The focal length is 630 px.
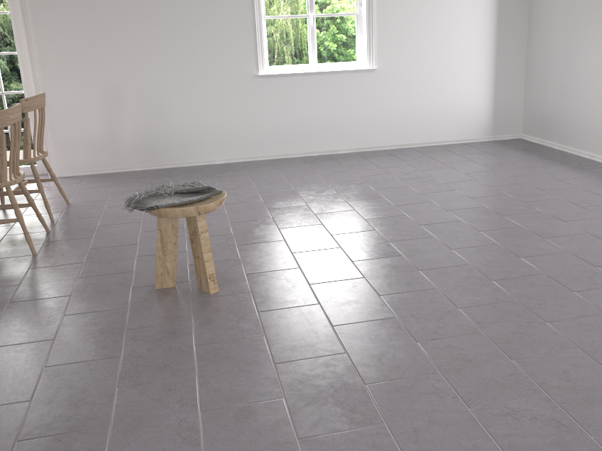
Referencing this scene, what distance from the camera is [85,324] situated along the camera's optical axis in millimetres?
2987

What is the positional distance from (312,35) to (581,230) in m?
3.61

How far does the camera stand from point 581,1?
5.73 m

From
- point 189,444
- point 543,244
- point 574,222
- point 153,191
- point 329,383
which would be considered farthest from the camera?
point 574,222

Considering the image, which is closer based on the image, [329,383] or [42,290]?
[329,383]

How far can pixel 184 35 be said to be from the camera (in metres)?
6.02

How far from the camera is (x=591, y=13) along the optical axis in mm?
5606

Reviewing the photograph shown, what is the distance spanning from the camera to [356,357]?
2552 millimetres

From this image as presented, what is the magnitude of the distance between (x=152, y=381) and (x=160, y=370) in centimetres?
8

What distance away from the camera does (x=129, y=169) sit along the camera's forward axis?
6.28 m

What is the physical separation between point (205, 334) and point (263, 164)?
12.0 ft

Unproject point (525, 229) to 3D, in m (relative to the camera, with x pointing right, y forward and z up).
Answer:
(1.43, 3.97, -0.02)

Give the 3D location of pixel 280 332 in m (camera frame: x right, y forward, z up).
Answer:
(-0.09, 2.80, -0.47)

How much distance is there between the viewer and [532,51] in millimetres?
6625

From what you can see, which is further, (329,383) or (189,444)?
(329,383)

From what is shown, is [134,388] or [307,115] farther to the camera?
[307,115]

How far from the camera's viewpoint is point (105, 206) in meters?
5.02

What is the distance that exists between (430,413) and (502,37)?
215 inches

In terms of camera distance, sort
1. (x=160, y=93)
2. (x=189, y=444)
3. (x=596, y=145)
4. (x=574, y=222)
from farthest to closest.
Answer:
1. (x=160, y=93)
2. (x=596, y=145)
3. (x=574, y=222)
4. (x=189, y=444)

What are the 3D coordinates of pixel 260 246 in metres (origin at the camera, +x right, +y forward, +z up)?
(-0.25, 3.92, -0.13)

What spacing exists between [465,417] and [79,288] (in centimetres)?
218

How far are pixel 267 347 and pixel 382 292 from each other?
0.75 metres

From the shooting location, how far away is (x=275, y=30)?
20.9 ft
